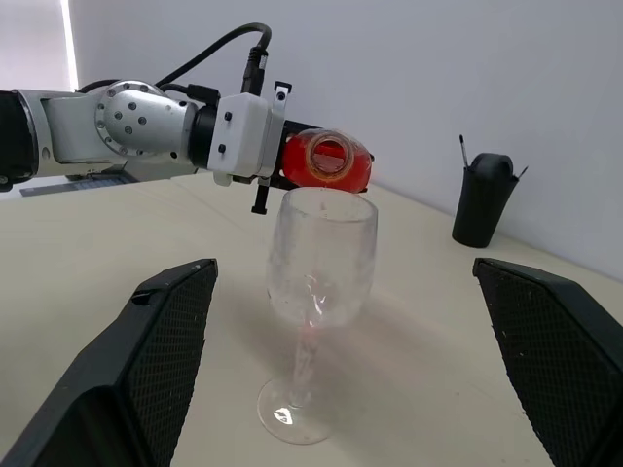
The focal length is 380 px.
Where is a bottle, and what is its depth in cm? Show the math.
Position in the image: (321, 158)
Edges: (283, 154), (370, 164)
Span in pixels = √((370 − 283)² + (164 − 154)²) = 88 px
Physical span ≈ 6.3 cm
Distance = focal length × physical span / span in pixels = 380 × 6.3 / 88 = 27.2 cm
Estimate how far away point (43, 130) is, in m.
0.26
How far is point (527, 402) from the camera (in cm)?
8.1
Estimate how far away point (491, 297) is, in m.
0.10
